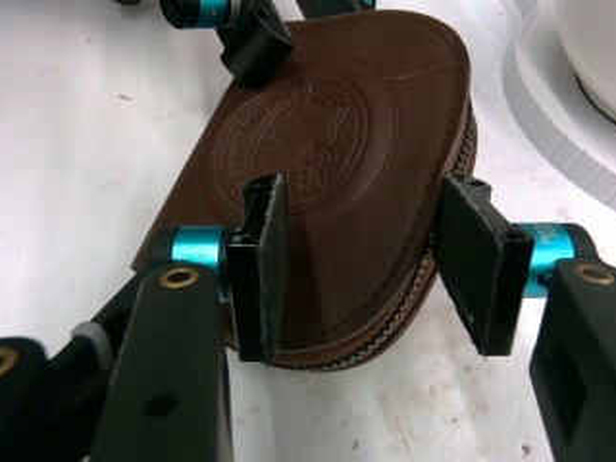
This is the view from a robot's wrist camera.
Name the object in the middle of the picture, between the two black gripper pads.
A brown leather pouch

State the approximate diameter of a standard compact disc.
A standard compact disc is about 12 centimetres across.

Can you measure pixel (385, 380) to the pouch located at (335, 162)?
About 0.069 m apart.

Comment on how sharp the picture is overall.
Slightly soft and grainy

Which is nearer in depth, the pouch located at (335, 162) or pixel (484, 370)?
The pouch located at (335, 162), I think.

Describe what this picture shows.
A brown leather pouch with an embossed cartoon cat design lies on a worn white surface between black gripper fingers with blue metallic joints, with part of a white round object at the upper right.

